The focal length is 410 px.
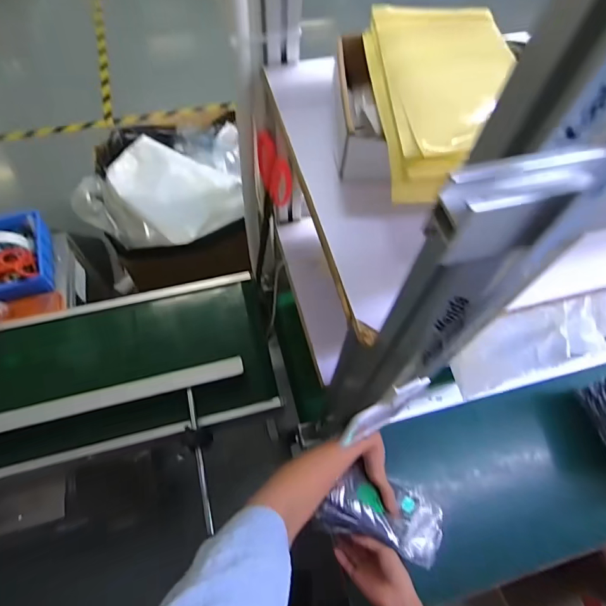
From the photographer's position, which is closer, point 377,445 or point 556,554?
point 377,445

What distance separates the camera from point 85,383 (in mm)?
976

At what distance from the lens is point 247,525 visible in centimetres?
37.9

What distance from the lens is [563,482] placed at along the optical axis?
0.75 meters

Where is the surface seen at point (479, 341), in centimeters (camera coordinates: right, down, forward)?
(24.2, 5.3, 55.5)

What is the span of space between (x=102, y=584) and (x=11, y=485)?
1.157 feet

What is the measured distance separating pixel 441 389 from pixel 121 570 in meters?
0.89

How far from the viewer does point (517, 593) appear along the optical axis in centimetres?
123.1

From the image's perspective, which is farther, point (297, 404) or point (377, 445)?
point (297, 404)

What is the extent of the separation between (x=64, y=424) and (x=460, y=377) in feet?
2.54

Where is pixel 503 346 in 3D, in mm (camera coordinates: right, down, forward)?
(269, 59, 544)

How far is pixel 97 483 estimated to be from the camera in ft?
3.30

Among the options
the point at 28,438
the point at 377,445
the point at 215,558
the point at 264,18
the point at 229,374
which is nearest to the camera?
the point at 215,558

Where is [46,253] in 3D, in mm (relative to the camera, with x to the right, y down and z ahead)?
(-571, -109, 903)

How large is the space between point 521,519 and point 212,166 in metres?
1.17

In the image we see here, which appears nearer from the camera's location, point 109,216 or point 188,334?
point 188,334

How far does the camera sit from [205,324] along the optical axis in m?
0.83

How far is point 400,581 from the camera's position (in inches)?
22.03

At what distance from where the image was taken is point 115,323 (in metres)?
0.91

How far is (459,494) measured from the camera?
746 mm

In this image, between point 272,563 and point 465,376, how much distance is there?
351 millimetres

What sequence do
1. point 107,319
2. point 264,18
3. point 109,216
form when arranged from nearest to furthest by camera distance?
point 264,18 < point 107,319 < point 109,216

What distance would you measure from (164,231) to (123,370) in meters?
0.42
